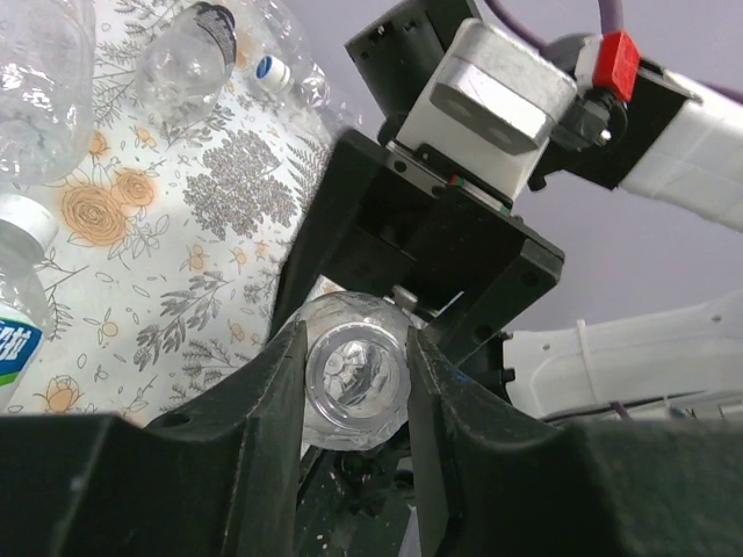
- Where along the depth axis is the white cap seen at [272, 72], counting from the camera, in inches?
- Roughly 18.6 in.
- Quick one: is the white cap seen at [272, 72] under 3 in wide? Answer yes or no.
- Yes.
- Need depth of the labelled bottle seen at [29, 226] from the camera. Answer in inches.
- Roughly 8.3 in.
